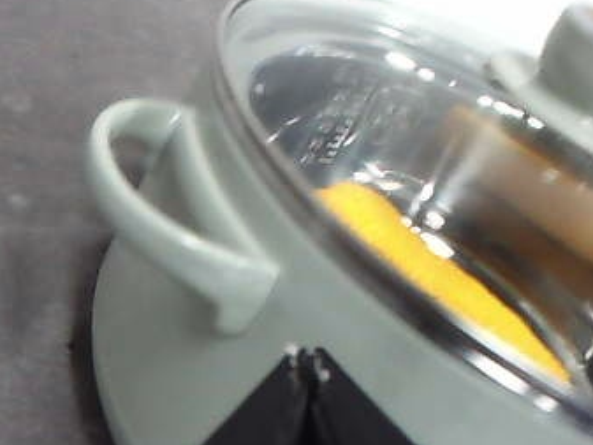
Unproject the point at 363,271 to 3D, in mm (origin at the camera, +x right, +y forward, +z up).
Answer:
(16, 192, -12)

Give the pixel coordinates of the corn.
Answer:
(435,275)

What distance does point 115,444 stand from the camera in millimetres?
290

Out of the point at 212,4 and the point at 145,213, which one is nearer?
the point at 145,213

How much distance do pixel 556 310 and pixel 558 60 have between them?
0.497ft

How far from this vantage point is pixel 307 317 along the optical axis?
0.203 meters

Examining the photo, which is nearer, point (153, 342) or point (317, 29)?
point (153, 342)

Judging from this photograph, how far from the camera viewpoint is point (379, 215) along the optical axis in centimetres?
30.9

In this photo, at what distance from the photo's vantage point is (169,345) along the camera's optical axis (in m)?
0.241

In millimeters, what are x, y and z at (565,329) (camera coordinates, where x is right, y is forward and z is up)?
(123, 363, -49)

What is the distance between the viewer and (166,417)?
0.803 feet

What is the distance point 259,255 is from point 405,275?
0.129 feet

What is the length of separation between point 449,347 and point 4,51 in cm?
36.7

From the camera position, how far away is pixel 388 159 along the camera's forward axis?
0.384 metres

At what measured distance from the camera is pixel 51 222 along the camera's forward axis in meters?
0.366

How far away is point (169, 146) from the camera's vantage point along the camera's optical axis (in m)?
0.243

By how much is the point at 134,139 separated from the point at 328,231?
0.074 meters

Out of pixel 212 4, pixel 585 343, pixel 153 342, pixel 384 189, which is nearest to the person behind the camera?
pixel 153 342
